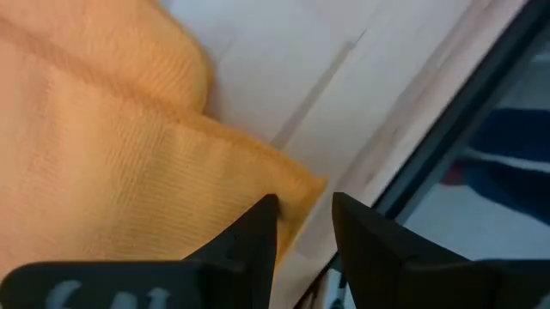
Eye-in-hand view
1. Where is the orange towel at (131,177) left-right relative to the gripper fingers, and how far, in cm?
It comes to 6.9 centimetres to the left.
